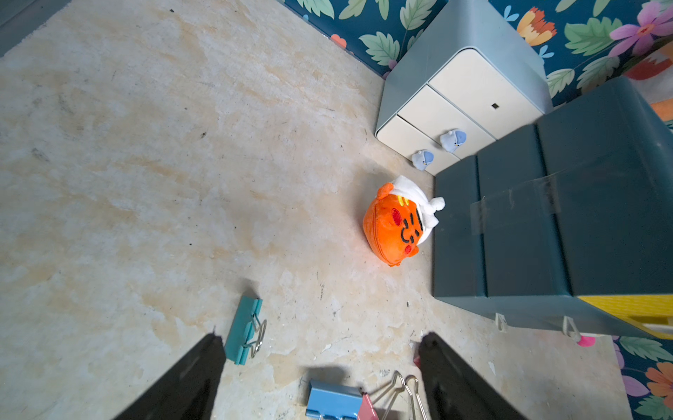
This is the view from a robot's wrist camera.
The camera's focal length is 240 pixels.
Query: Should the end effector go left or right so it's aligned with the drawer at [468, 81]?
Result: Right!
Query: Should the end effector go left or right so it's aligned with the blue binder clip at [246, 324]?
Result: Left!
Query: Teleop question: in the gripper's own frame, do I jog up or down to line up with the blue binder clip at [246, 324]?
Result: Move the gripper down.
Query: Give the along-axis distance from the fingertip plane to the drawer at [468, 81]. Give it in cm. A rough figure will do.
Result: 25 cm from the fingertips.
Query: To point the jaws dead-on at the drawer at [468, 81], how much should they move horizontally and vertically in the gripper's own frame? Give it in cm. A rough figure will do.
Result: Shift 17 cm to the right and 9 cm up.
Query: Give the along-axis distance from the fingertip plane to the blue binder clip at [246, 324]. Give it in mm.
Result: About 84 mm.
